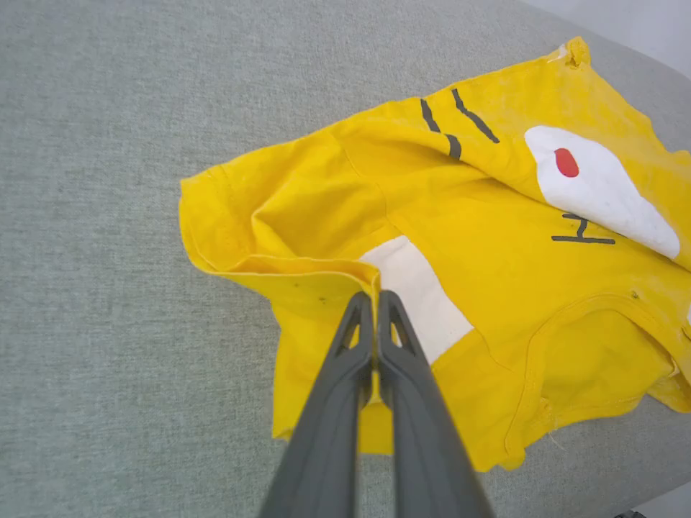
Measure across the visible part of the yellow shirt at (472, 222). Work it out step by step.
Actual span ≈ 20.6 cm
Edges: (427, 96), (547, 433)
Span in the image = sqrt((547 - 427)^2 + (433 - 96)^2) = 358 px
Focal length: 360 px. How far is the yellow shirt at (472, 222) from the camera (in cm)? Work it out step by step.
Distance = focal length * actual span / span in the image = 360 * 20.6 / 358 = 20.7 cm
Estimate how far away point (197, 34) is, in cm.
18.9
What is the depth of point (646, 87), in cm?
36.6
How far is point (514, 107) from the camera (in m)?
0.247
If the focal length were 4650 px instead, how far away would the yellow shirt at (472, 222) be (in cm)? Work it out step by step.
Distance = focal length * actual span / span in the image = 4650 * 20.6 / 358 = 267.6 cm
